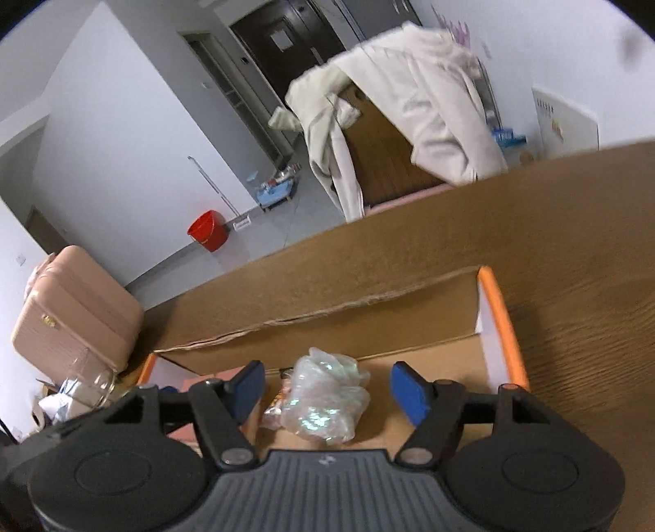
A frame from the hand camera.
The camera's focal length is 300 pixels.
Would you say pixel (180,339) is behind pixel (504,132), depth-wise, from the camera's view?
No.
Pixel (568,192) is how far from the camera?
9.3 inches.
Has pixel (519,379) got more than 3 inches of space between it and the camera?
Yes.
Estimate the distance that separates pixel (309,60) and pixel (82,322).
170.5 inches.
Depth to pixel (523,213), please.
10.0 inches.
